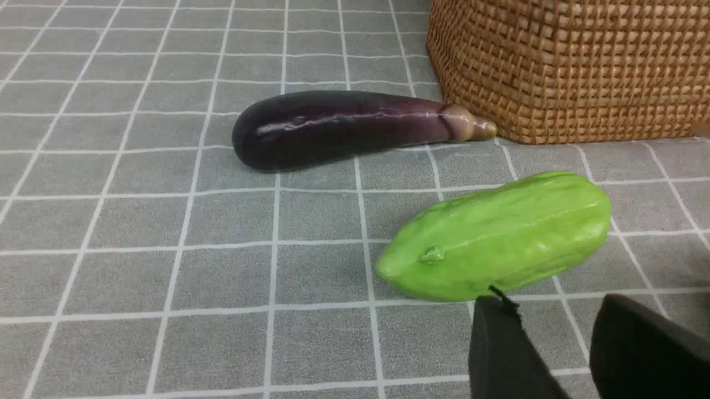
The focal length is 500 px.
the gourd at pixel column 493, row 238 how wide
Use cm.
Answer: 4.8 cm
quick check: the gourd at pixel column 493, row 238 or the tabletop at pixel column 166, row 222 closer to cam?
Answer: the gourd
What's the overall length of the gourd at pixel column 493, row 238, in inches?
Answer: 4.6 in
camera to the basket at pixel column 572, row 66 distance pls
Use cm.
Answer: 30.1 cm
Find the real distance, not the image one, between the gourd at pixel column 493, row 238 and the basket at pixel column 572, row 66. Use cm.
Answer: 14.5 cm
